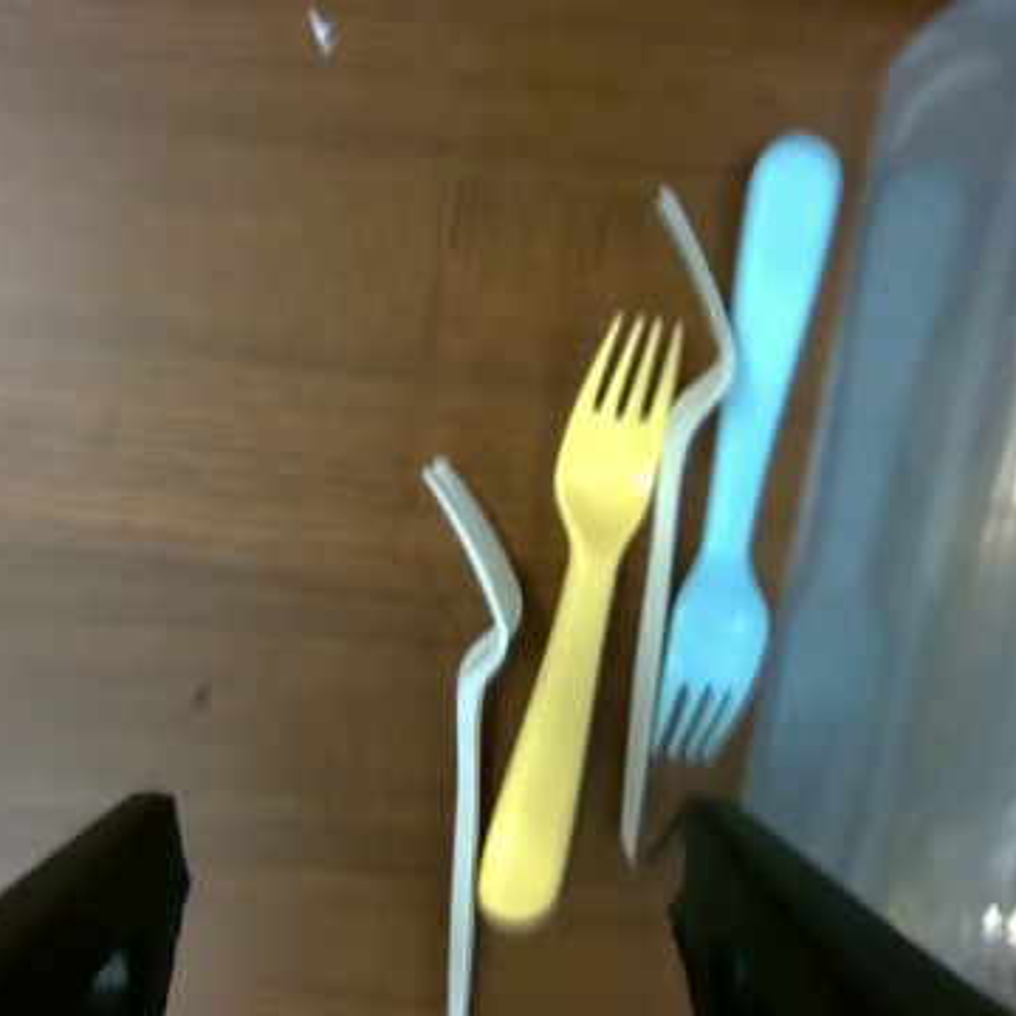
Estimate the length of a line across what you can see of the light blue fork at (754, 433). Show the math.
Real span ≈ 15.9 cm
Opposite edges: (694, 762), (809, 137)
Apparent span = √((809 − 694)² + (762 − 137)²) = 635 px
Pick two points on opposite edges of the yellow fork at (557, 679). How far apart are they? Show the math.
Real span ≈ 16.2 cm
Opposite edges: (501, 923), (642, 316)
Apparent span = √((642 − 501)² + (923 − 316)²) = 623 px
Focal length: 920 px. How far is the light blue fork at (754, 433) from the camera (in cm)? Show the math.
Depth = focal length × real span ÷ apparent span = 920 × 15.9 ÷ 635 = 23.0 cm
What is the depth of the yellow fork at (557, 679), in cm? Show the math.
Depth = focal length × real span ÷ apparent span = 920 × 16.2 ÷ 623 = 23.9 cm
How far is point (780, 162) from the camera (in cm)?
21.7
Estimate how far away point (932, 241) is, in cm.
22.8
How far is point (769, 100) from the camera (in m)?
0.22
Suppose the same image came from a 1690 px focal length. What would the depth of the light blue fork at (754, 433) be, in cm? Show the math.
Depth = focal length × real span ÷ apparent span = 1690 × 15.9 ÷ 635 = 42.3 cm
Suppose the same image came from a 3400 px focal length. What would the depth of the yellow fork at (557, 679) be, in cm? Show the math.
Depth = focal length × real span ÷ apparent span = 3400 × 16.2 ÷ 623 = 88.4 cm
